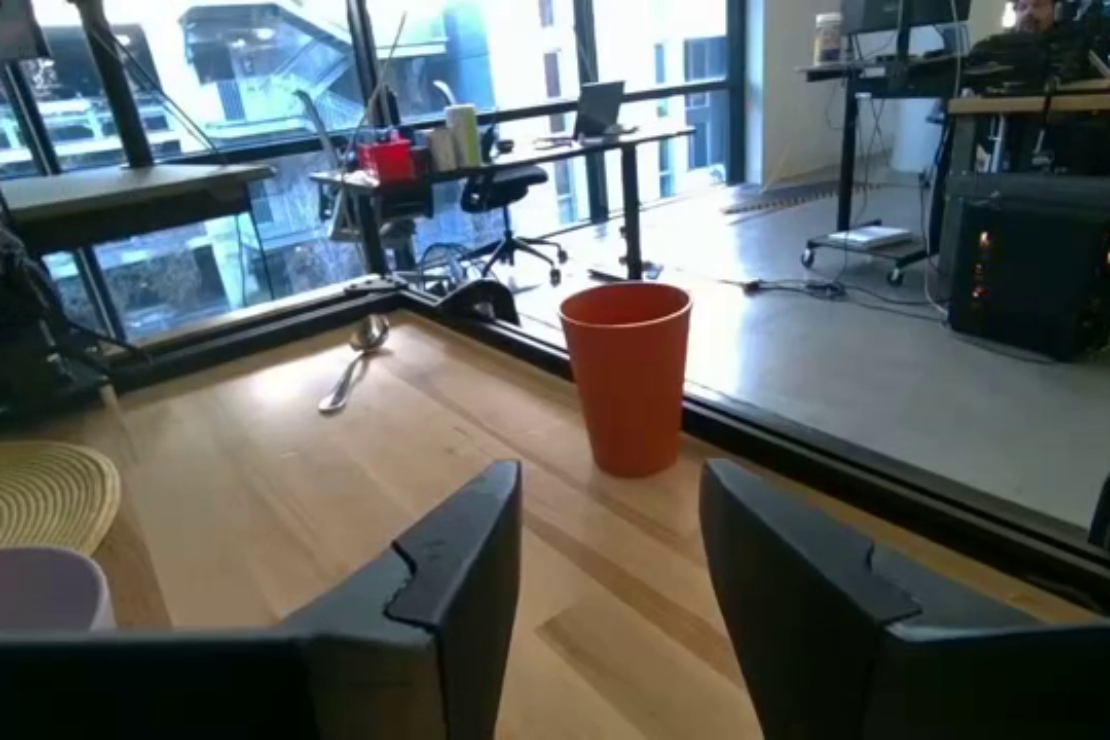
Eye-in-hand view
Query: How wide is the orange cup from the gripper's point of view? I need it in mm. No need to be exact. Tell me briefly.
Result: My estimate is 65 millimeters.
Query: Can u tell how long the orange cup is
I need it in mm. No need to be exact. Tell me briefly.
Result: Approximately 122 millimeters.
